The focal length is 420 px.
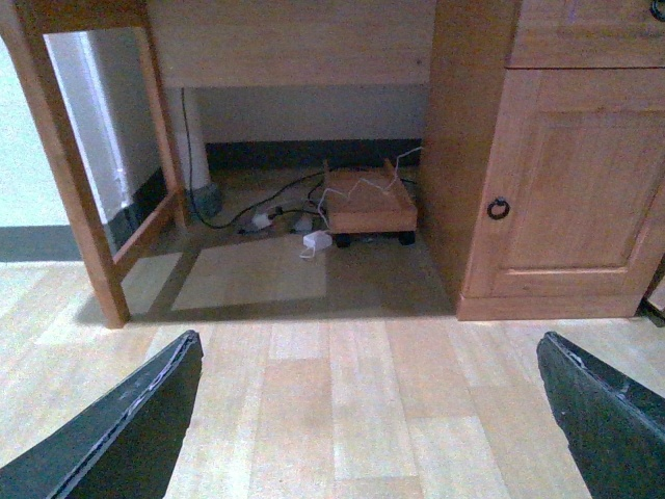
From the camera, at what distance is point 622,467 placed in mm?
75

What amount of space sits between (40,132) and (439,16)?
2.810 ft

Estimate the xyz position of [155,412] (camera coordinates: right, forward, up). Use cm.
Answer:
(-3.4, 7.8, -3.0)

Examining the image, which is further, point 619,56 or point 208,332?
point 208,332

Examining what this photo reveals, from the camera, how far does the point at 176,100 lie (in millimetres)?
1183

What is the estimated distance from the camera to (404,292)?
1.03 metres

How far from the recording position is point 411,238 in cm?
125.3

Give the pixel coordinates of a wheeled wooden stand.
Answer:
(366,203)

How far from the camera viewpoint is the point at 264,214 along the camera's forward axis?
53.76 inches

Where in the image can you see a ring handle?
(498, 208)

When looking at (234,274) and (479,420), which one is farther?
(234,274)

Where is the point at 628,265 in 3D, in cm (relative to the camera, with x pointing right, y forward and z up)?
(62.7, 87.1, -2.4)

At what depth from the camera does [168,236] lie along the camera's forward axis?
1266 mm

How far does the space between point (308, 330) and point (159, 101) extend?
724 mm

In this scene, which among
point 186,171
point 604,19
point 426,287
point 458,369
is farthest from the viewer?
point 186,171

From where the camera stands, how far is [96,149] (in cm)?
99.8

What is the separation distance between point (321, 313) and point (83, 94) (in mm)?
747

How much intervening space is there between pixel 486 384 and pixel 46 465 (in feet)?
2.70

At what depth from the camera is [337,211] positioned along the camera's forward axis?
4.098 feet
